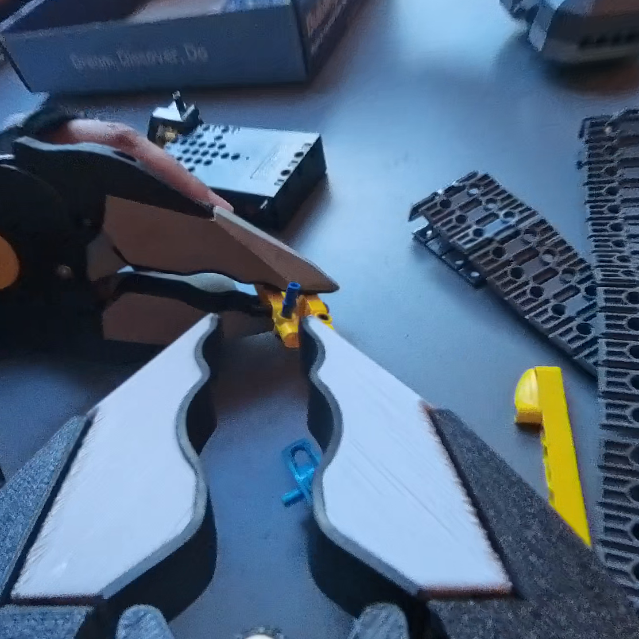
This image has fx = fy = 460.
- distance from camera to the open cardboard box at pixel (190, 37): 0.378 metres
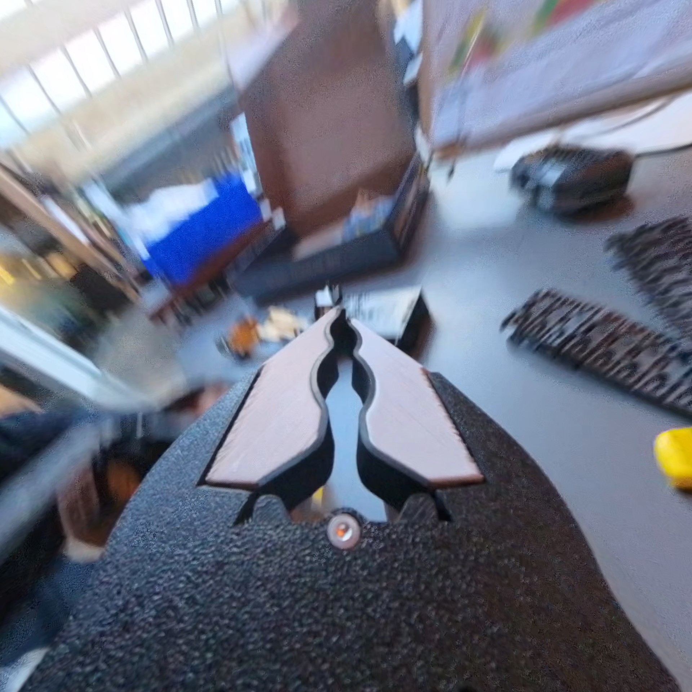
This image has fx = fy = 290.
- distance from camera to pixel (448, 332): 0.261 metres
